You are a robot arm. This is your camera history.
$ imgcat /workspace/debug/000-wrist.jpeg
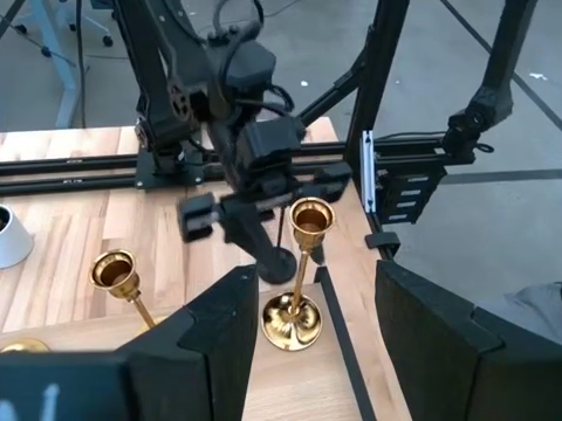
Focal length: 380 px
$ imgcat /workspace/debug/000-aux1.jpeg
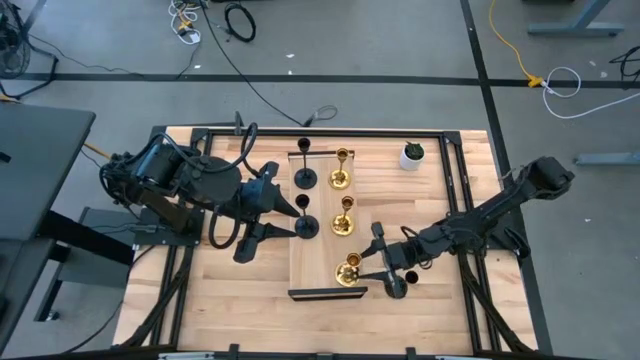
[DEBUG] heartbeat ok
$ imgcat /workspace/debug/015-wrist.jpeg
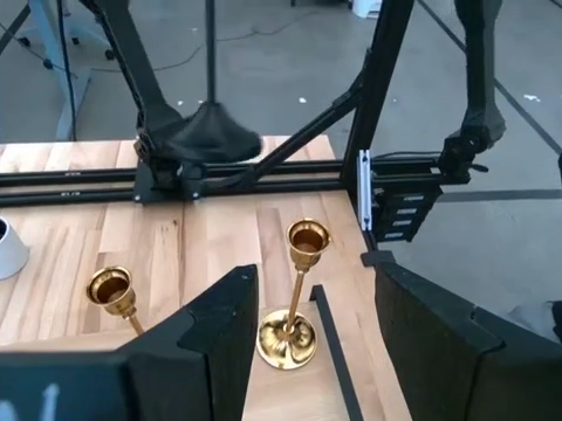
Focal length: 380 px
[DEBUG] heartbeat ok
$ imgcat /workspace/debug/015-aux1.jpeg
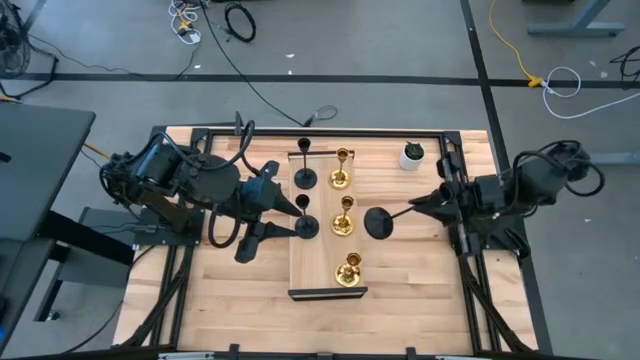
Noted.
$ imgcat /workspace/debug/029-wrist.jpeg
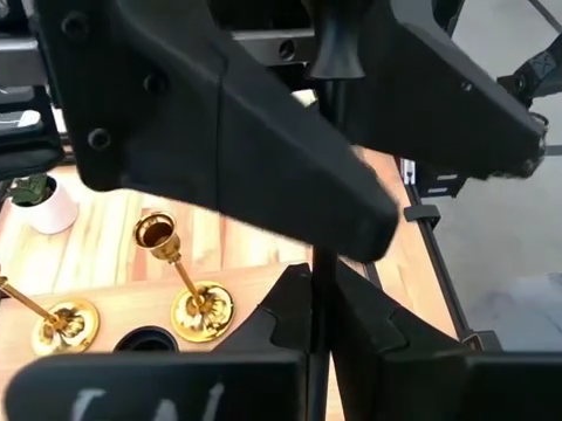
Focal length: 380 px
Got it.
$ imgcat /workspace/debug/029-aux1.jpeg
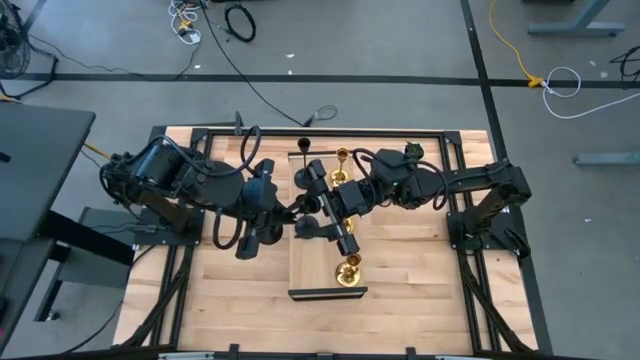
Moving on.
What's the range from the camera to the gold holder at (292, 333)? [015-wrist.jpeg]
42.4 cm.
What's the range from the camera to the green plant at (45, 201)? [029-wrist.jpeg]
58.6 cm.
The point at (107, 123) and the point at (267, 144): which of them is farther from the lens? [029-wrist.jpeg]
The point at (107, 123).
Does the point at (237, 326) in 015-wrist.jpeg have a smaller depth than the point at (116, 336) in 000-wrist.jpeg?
Yes.
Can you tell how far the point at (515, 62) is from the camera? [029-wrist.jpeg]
233.9 cm.
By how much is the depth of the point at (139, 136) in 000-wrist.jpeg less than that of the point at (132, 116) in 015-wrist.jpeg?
161.7 cm.
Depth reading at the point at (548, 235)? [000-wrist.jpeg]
177.2 cm.
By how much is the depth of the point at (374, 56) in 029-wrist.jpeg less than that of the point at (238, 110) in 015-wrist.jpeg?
229.0 cm.
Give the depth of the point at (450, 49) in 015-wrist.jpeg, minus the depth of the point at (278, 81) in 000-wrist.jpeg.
72.9 cm.
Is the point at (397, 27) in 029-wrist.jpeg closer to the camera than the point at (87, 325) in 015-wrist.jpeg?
Yes.
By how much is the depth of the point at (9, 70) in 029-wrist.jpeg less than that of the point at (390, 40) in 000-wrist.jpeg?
47.8 cm.
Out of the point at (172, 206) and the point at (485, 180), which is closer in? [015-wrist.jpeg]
The point at (172, 206).
